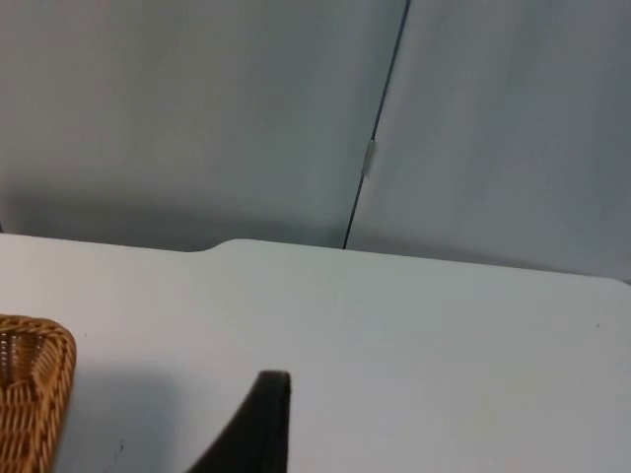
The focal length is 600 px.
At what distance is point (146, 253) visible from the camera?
658 millimetres

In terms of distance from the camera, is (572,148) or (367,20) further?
(572,148)

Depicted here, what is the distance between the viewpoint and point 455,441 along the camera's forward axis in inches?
21.55

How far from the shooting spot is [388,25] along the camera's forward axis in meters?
0.546

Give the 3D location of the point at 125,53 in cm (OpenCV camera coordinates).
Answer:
(-17.6, -18.7, 56.5)

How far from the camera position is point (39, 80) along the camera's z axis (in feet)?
1.916

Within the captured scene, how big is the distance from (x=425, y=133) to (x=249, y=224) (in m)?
0.232

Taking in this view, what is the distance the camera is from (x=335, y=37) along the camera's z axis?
21.82 inches

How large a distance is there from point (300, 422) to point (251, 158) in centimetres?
28.4

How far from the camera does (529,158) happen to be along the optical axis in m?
0.649

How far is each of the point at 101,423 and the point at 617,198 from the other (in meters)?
0.590

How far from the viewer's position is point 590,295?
711mm

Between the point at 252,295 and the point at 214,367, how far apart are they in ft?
0.321

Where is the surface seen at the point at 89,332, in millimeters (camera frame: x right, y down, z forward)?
(-214, 75, 575)

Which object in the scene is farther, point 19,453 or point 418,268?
point 418,268

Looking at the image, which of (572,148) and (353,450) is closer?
(353,450)

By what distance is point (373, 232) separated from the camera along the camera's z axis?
72.9 centimetres

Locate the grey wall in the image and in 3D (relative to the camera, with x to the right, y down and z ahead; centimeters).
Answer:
[198, 118], at (-11.8, -13.8, 61.6)
